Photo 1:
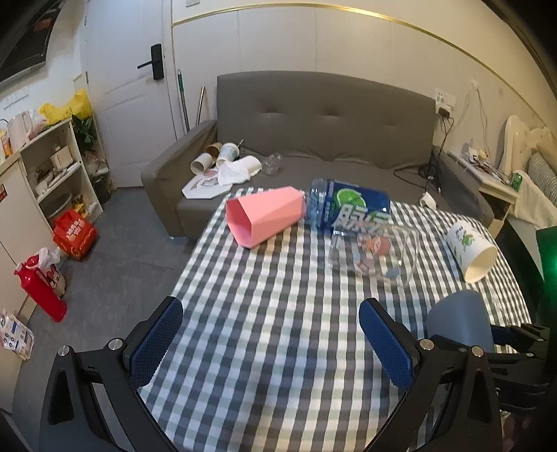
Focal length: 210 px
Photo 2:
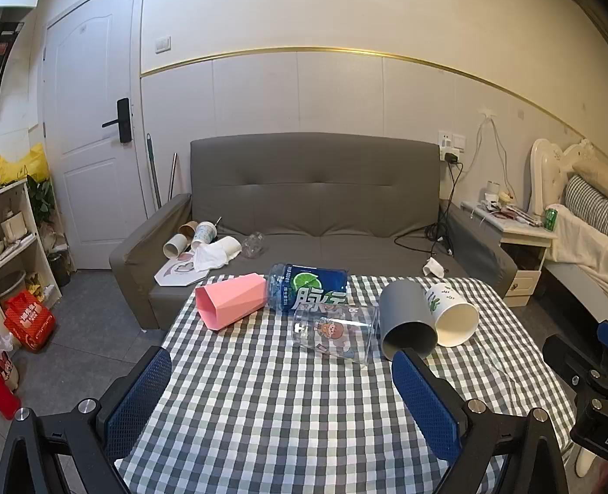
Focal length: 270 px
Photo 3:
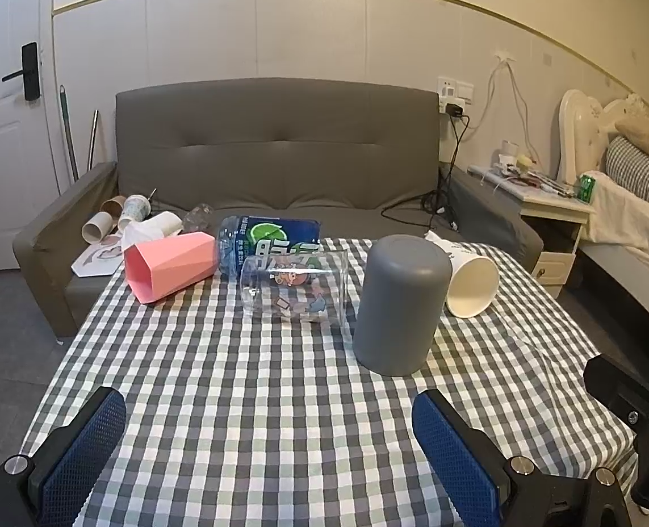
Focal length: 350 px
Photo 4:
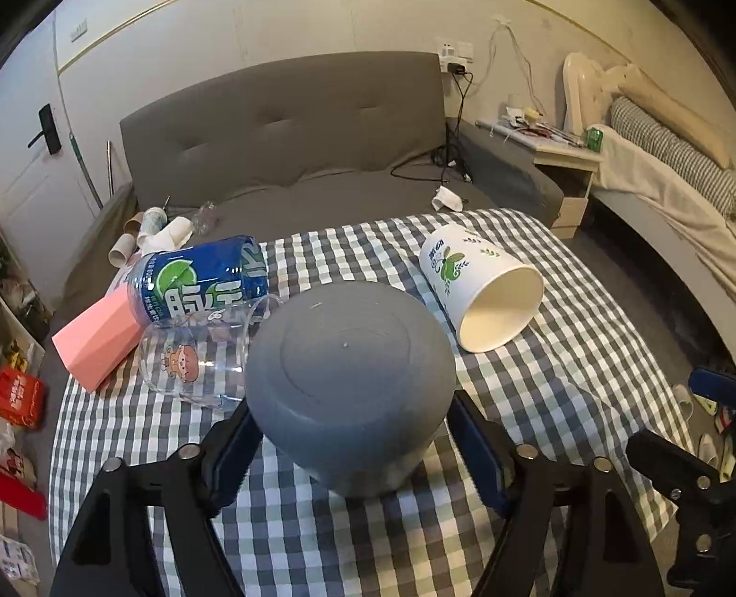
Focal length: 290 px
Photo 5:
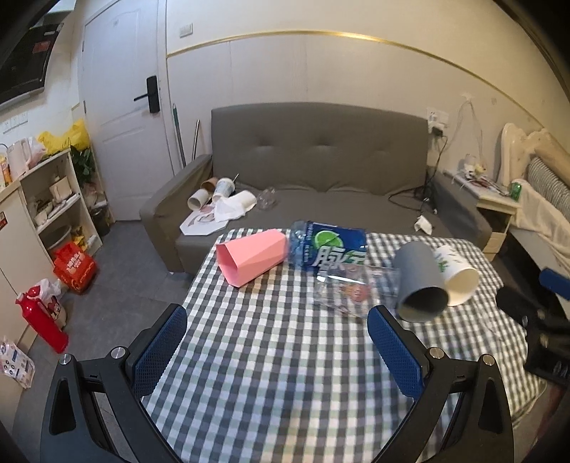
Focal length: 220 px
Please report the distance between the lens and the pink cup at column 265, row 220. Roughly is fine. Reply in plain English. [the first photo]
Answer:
That's 24 cm.
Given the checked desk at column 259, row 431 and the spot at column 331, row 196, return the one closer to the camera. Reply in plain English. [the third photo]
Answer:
The checked desk at column 259, row 431 sits closer.
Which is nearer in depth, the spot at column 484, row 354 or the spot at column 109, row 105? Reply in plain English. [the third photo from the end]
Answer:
The spot at column 484, row 354, I think.
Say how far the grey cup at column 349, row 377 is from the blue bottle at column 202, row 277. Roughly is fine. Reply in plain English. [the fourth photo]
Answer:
Just about 15 cm.
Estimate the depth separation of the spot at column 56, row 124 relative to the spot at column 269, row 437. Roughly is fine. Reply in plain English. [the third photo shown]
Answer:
It's 77 cm deeper.
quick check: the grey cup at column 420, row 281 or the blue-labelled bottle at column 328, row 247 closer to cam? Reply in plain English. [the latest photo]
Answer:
Closer: the grey cup
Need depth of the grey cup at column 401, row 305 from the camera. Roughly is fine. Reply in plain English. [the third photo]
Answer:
The grey cup at column 401, row 305 sits about 24 cm away.
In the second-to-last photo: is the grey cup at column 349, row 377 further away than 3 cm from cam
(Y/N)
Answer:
Y
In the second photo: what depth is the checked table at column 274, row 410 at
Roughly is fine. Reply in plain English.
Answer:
23 cm or so.
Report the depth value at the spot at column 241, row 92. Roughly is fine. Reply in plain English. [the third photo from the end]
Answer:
Roughly 102 cm.
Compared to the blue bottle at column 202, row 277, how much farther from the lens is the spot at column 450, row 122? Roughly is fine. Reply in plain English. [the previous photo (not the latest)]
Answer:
Around 71 cm deeper.
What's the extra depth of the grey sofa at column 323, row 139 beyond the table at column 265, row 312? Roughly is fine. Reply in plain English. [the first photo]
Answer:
The grey sofa at column 323, row 139 is farther by 72 cm.
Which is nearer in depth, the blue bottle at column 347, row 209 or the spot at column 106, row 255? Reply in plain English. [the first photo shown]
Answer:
Pretty sure it's the blue bottle at column 347, row 209.
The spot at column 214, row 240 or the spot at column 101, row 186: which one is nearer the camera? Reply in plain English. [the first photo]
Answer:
The spot at column 214, row 240 is nearer.
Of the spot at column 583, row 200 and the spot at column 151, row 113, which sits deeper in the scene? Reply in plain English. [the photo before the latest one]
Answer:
The spot at column 583, row 200.
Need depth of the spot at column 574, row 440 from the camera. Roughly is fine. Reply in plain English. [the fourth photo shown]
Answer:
Close to 14 cm.
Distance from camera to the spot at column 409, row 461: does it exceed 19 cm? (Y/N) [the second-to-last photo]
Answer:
N
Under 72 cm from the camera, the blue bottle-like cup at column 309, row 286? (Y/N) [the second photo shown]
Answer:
Y
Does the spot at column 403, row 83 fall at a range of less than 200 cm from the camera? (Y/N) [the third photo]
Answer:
Y
